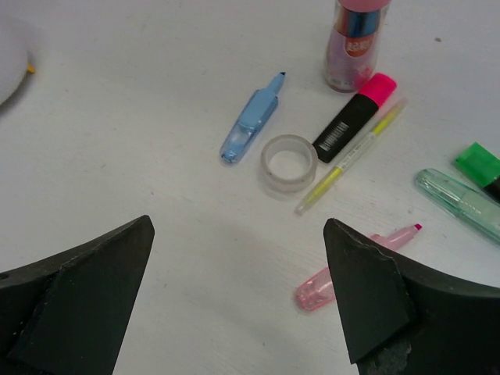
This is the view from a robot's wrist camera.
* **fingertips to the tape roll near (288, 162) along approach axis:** 12 centimetres
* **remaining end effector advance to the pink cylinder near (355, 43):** 18 centimetres
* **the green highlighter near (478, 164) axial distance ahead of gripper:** 10 centimetres
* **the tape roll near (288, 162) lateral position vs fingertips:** 4 centimetres to the right
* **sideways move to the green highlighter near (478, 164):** 19 centimetres to the right
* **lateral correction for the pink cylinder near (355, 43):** right
